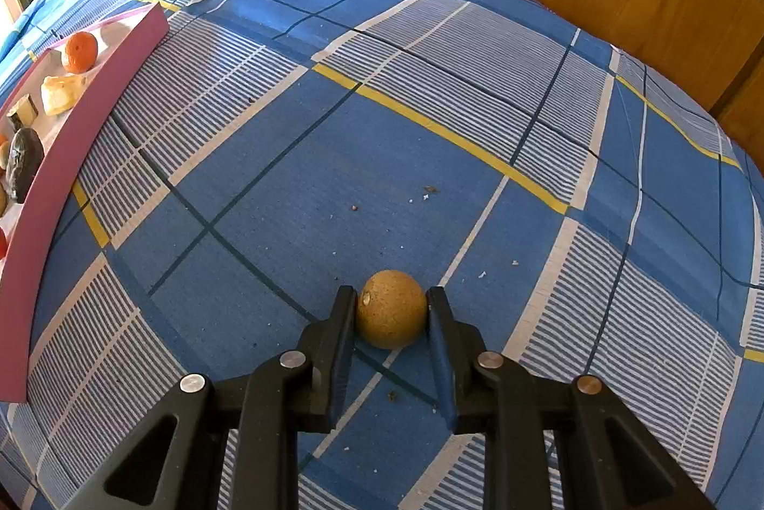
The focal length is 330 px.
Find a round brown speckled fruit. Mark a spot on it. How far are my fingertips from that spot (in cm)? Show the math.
Where the fingertips would meet: pixel (393, 299), depth ≈ 12.9 cm
Round brown speckled fruit: pixel (391, 309), depth ≈ 10.6 cm
Ahead = object depth − fingertip depth = 10.6 − 12.9 = -2.3 cm
Right of the fingertips ≈ -0.1 cm
Down from the fingertips ≈ -0.3 cm
Straight-line distance = √(ahead² + right² + down²) = √((-2.3)² + (-0.1)² + (-0.3)²) = 2.3 cm
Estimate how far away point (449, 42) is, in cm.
20.8
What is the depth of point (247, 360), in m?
0.11
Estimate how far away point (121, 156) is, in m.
0.15
